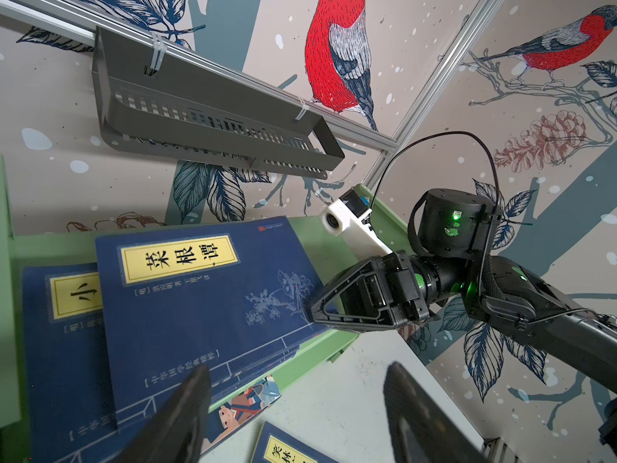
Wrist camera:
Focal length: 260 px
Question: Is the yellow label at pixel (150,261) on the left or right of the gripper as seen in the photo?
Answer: Left.

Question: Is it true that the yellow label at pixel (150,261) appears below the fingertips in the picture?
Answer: No.

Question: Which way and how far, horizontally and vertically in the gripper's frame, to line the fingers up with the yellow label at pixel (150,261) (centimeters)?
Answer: Left: 11.8 centimeters and down: 3.3 centimeters.

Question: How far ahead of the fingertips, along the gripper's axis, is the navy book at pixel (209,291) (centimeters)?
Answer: Approx. 11.5 centimeters.

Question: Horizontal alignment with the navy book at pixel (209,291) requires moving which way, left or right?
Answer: Left.

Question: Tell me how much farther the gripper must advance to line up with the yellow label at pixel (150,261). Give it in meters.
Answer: Approx. 0.119 meters.

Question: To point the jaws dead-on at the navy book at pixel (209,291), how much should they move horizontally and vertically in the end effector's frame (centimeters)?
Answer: Left: 7.2 centimeters and down: 5.9 centimeters.

